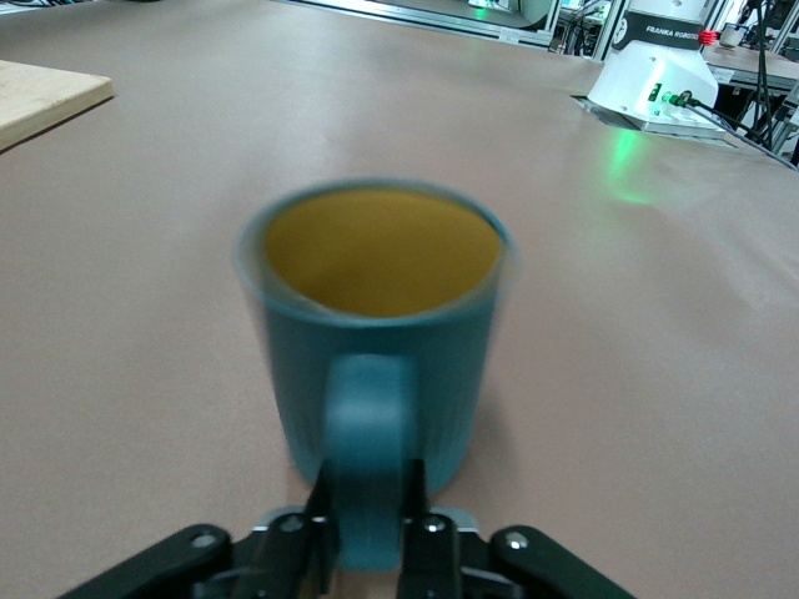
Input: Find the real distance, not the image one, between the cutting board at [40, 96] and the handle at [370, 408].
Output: 49.5 cm
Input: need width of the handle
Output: 2.0 cm
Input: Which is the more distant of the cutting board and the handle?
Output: the cutting board
